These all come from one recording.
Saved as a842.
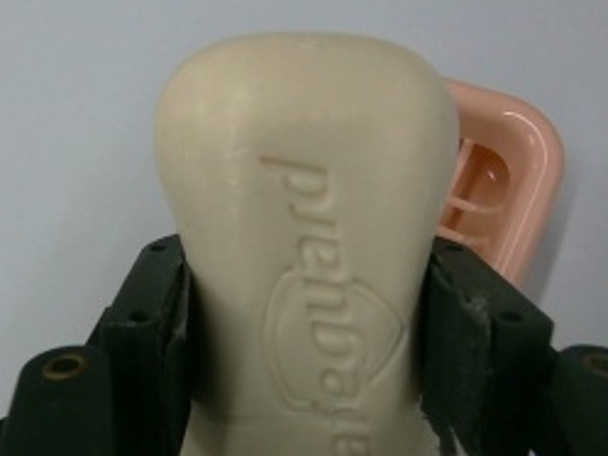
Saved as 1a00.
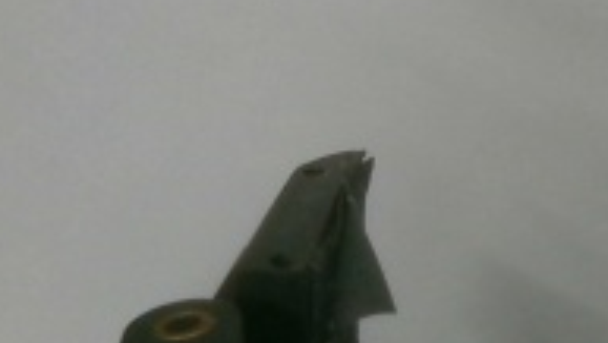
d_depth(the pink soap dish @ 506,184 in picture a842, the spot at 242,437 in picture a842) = 2.7 inches
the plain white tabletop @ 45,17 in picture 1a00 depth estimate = 8.0 inches
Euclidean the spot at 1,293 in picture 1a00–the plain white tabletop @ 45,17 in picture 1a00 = 3.0 inches
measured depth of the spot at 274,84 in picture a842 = 3.1 inches
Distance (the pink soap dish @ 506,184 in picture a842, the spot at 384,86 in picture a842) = 3.3 inches
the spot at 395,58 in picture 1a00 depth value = 6.7 inches
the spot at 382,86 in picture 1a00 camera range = 6.6 inches
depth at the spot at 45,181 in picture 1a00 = 7.1 inches
